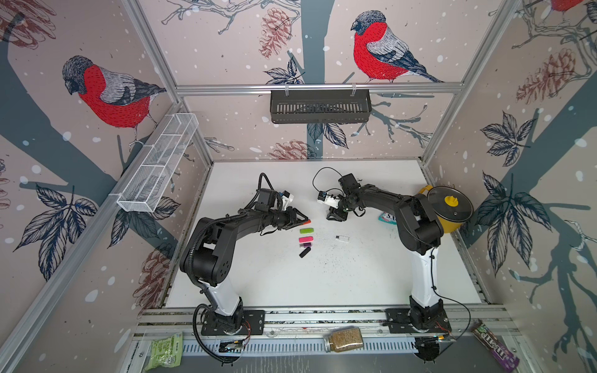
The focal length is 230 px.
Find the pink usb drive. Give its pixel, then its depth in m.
(301, 239), 0.939 m
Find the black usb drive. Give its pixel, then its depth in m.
(304, 253), 0.900 m
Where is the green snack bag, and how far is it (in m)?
(170, 348), 0.699 m
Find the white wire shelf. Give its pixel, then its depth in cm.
(141, 197), 70.0 cm
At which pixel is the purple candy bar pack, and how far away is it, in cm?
(479, 329), 71.9 cm
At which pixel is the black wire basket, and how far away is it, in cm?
(287, 106), 96.0 cm
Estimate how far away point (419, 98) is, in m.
1.00
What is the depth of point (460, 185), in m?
0.97
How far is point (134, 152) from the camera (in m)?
0.76
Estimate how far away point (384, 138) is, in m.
1.18
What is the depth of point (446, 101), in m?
1.01
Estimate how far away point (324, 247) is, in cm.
91.9
